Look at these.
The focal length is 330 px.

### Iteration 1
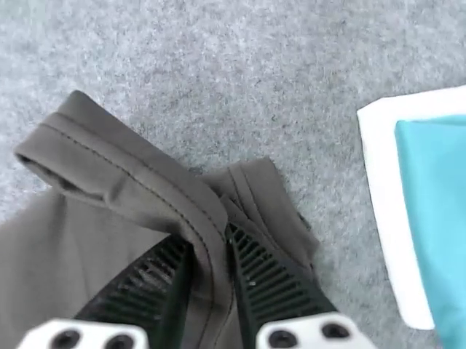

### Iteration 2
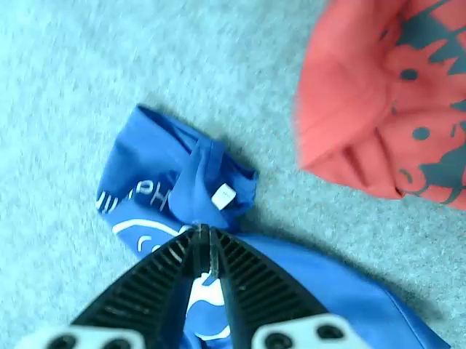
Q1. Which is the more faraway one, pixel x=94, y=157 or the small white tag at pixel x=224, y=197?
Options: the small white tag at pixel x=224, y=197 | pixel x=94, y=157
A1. pixel x=94, y=157

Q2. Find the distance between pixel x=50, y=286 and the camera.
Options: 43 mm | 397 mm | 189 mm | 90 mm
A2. 397 mm

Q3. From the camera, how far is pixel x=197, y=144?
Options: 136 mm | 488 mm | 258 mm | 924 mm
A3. 258 mm

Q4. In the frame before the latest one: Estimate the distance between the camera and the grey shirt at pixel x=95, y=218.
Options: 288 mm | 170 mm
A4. 170 mm

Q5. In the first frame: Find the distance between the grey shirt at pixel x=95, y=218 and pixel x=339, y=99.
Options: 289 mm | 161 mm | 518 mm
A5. 161 mm

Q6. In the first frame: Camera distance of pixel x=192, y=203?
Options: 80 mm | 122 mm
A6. 122 mm

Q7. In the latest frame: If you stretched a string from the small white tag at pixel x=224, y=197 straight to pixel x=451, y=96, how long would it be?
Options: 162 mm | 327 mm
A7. 162 mm

